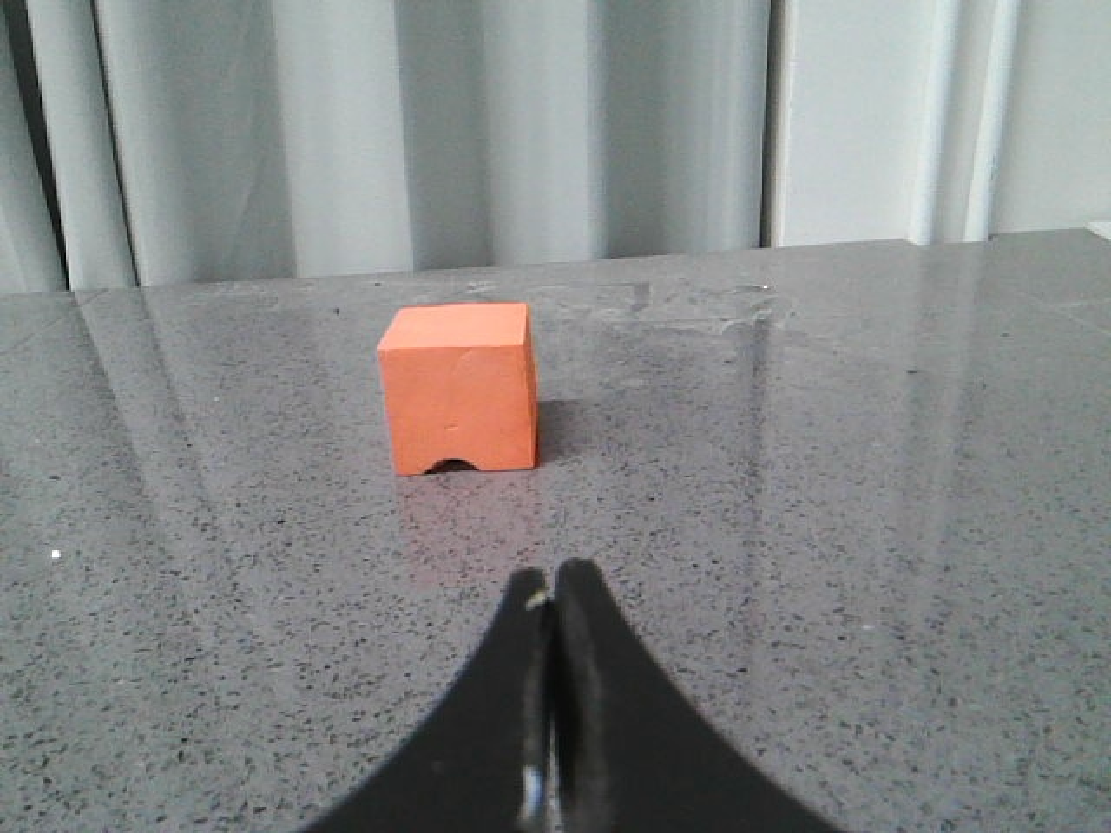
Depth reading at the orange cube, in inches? 14.0 inches
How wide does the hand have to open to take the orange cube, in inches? 2.5 inches
